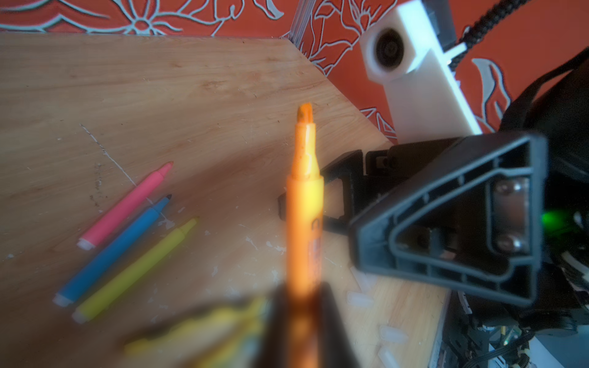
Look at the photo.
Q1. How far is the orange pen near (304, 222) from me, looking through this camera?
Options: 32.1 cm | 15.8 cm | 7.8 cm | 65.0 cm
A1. 7.8 cm

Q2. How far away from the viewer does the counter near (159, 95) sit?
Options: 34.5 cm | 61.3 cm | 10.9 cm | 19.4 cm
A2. 34.5 cm

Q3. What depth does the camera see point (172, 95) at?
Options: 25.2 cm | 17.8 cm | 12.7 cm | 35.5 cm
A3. 35.5 cm

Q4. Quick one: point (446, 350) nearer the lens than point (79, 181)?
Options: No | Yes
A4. No

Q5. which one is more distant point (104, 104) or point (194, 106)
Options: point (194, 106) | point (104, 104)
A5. point (194, 106)

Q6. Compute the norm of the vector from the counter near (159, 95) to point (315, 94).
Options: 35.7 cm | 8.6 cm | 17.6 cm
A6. 35.7 cm

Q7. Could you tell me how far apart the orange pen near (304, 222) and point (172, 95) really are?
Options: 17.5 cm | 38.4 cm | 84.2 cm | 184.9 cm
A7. 38.4 cm

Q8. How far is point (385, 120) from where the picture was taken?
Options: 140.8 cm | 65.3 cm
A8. 65.3 cm

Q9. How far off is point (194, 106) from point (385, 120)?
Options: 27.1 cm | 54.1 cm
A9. 54.1 cm

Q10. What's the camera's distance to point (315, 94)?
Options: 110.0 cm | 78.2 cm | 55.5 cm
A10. 55.5 cm

